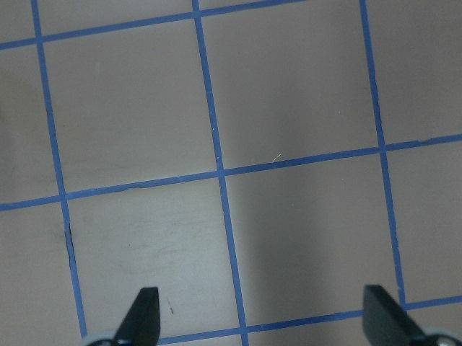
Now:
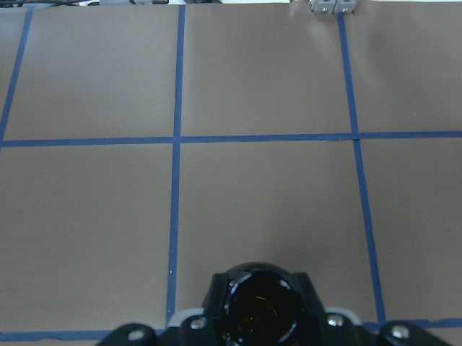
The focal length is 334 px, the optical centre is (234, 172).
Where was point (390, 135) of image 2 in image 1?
out of view
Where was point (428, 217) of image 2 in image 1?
[423, 57]
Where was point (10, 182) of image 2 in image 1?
[62, 73]
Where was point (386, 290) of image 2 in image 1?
[385, 121]
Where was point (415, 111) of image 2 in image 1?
out of view
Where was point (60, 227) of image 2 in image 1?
[116, 105]
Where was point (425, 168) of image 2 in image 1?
[423, 12]
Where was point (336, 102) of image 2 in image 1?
out of view
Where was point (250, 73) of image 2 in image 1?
out of view
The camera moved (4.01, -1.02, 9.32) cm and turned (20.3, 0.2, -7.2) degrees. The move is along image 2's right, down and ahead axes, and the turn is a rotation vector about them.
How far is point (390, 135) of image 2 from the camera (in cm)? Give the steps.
Same point in image 1: out of view, so can't triangulate
Depth by eye ~ 45.7 cm
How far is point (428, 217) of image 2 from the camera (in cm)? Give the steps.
Same point in image 1: (423, 57)
Lens distortion: small
With the camera's turn undone = (423, 57) rotated by (-20.3, -0.2, 7.2) degrees = (418, 202)
Shift in y = 202 - 217 = -15 px
Pixels from centre = 202 - 172 = 30 px
Depth = (focal length * move down - pixels from centre * move ahead) / shift = (334 * (-1.02) - 30 * 9.32) / (-15) = (-340.68 - 279.6) / (-15) = -620.28 / (-15) = 41.4 cm
